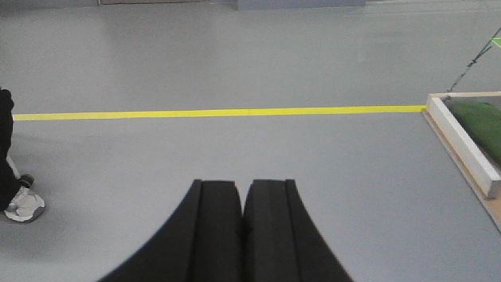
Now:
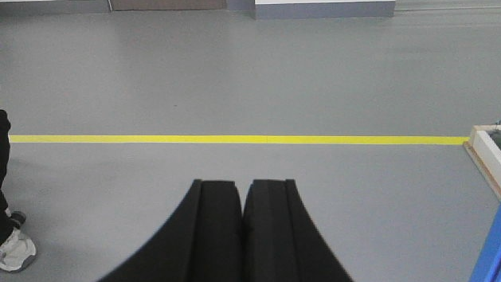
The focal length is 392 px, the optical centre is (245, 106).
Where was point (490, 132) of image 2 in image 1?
[443, 99]
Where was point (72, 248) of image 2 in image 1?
[77, 203]
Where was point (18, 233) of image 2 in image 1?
[27, 190]
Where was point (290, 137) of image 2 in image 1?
[269, 109]
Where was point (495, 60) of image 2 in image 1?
[454, 41]
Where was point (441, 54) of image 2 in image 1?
[407, 37]
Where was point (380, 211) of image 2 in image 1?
[346, 165]
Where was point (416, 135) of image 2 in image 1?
[380, 105]
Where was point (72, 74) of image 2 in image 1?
[66, 61]
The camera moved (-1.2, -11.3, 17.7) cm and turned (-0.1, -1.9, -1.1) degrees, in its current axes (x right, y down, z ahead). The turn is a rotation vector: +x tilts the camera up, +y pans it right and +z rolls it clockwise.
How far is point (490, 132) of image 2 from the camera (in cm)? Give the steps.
Match in image 1: (443, 99)
Lens distortion: small
With the camera's turn undone = (443, 99) rotated by (0.1, 1.9, 1.1) degrees = (460, 102)
Parallax in x = 460 - 490 = -30 px
Pixels from centre = 460 - 245 = 215 px
Depth = (focal length × move right - pixels from centre × move ahead) / parallax = (392 × (-1.2) - 215 × 17.7) / (-30) = (-470.4 - 3805.5) / (-30) = -4275.9 / (-30) = 142.5 cm
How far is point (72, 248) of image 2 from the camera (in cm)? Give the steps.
Match in image 1: (77, 203)
Lens distortion: small
With the camera's turn undone = (77, 203) rotated by (0.1, 1.9, 1.1) degrees = (90, 198)
Parallax in y = 198 - 248 = -50 px
Pixels from centre = 198 - 106 = 92 px
Depth = (focal length × move down - pixels from centre × move ahead) / parallax = (392 × (-11.3) - 92 × 17.7) / (-50) = (-4429.6 - 1628.4) / (-50) = -6058 / (-50) = 121.2 cm
